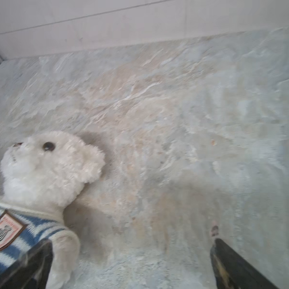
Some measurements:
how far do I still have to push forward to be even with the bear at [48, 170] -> 12.8 centimetres
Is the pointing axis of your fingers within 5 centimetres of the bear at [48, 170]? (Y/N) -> N
